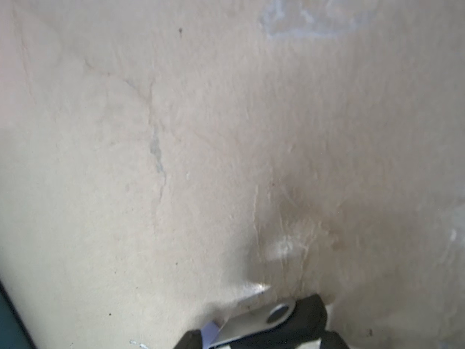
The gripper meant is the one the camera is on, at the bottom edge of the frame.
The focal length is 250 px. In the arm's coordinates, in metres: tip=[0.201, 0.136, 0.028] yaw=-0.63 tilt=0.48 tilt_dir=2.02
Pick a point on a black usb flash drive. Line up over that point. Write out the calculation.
Black usb flash drive: at (267, 332)
Where the gripper would land: (263, 347)
Gap right in the picture: about 0.001 m
Gap up in the picture: about 0.004 m
Picture right, in the arm's axes = (cos(yaw), sin(yaw)) = (cos(-0.63), sin(-0.63)) = (0.808, -0.589)
Picture up, in the arm's axes = (-sin(yaw), cos(yaw)) = (0.589, 0.808)
Move = gap right * picture right + gap up * picture up = 0.001 * (0.808, -0.589) + 0.004 * (0.589, 0.808) = (0.003, 0.003) m
Goal = tip + move = (0.201, 0.136) + (0.003, 0.003) = (0.204, 0.139) m
Distance to move = sqrt(0.003^2 + 0.003^2) = 0.004 m
Lined up to begin with (within 0.02 m)? 0.004 < 0.02, so yes
